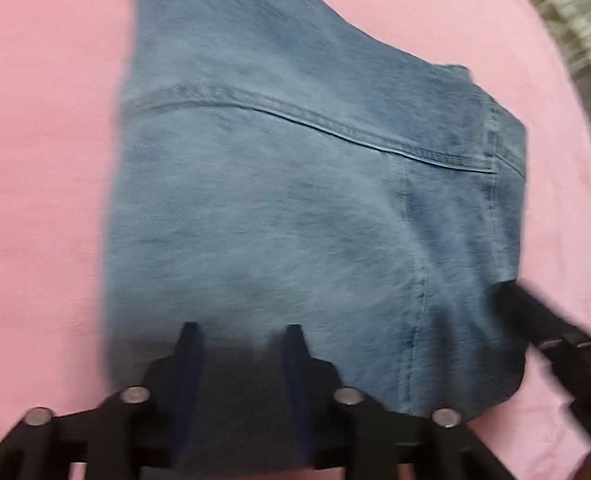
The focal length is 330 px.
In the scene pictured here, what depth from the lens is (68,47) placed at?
0.429ft

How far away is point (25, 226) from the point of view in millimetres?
118

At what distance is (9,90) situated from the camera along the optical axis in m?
0.117

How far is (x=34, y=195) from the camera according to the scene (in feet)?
0.397

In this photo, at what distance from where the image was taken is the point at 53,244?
0.404 feet

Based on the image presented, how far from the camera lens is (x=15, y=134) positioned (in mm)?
118

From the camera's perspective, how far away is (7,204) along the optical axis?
0.378ft

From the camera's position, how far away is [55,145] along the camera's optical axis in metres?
0.126

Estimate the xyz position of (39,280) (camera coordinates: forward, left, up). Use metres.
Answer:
(0.119, 0.116, -0.018)

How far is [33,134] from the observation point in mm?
122
